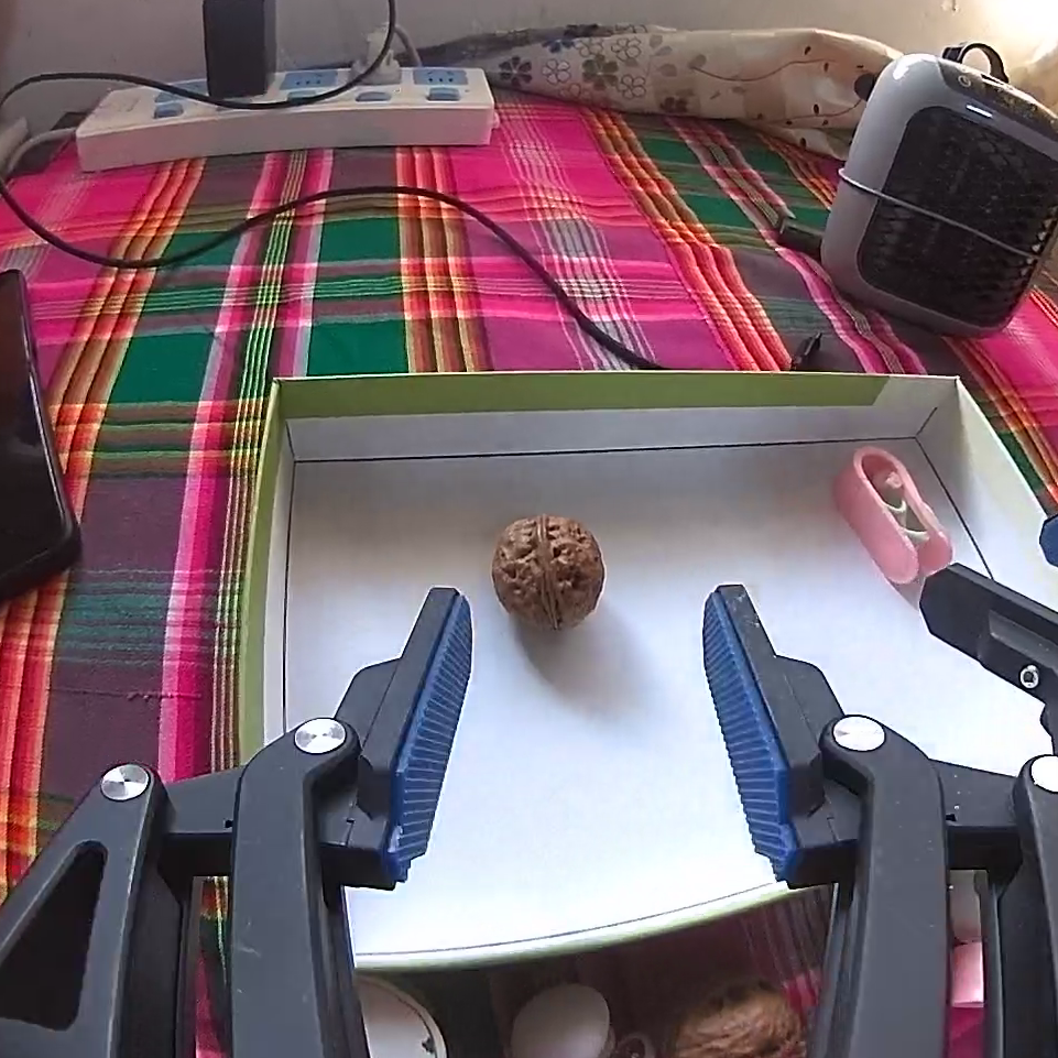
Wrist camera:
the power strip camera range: 32.2 cm
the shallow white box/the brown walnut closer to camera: the brown walnut
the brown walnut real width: 2.9 cm
